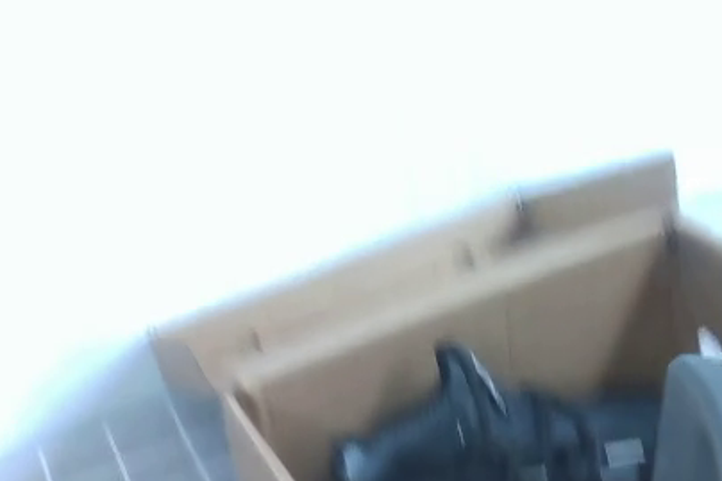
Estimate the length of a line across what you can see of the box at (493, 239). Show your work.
Actual size ≈ 37.2 cm
Edges: (162, 369), (675, 169)
Apparent size = √((675 − 162)² + (369 − 169)²) = 551 px
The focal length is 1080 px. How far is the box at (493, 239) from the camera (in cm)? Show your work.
Depth = focal length × actual size / apparent size = 1080 × 37.2 / 551 = 72.9 cm
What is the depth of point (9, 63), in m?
0.664
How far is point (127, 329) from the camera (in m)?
0.783
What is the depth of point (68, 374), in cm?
78.0
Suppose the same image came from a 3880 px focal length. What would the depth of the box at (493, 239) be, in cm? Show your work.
Depth = focal length × actual size / apparent size = 3880 × 37.2 / 551 = 262.0 cm
